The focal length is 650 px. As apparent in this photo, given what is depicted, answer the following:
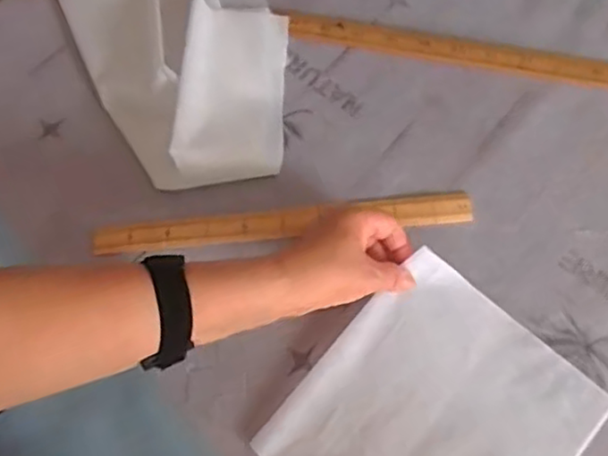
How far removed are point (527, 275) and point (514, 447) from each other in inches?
5.38

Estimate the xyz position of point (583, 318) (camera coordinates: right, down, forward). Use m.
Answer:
(0.226, 0.073, 0.521)

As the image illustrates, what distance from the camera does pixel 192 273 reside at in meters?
0.431

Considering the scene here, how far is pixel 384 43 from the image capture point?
0.638m

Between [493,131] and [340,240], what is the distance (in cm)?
21.1

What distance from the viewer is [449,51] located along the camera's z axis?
628 millimetres

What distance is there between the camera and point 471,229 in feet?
1.835

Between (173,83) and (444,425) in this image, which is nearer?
(444,425)

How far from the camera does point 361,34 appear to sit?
651mm

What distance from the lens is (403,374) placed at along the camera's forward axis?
0.519 metres

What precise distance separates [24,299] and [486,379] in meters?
0.339

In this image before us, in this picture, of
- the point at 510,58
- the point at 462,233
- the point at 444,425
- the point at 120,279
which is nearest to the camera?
the point at 120,279

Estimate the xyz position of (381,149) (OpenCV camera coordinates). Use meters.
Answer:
(0.072, -0.073, 0.602)

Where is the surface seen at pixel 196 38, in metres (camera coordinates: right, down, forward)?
(-0.102, -0.181, 0.620)

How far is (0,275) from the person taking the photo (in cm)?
39.5

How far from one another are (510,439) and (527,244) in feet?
0.523

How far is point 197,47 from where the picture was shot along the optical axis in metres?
0.614

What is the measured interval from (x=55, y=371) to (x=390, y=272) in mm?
243

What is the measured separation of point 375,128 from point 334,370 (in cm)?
22.8

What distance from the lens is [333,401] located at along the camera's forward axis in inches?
20.35

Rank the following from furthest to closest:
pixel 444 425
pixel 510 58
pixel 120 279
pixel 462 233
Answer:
pixel 510 58, pixel 462 233, pixel 444 425, pixel 120 279

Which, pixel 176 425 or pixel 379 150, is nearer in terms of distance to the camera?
pixel 176 425

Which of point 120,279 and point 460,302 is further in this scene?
point 460,302
